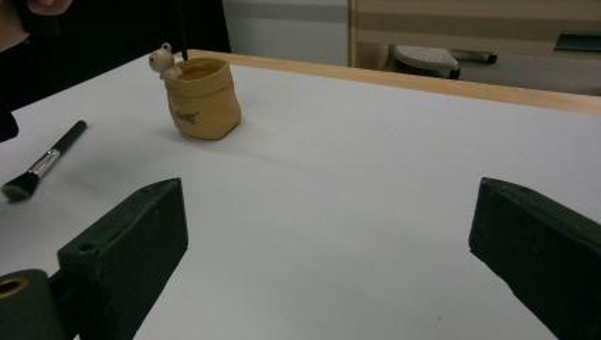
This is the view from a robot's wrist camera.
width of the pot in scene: 7.7 centimetres
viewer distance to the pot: 33.6 centimetres
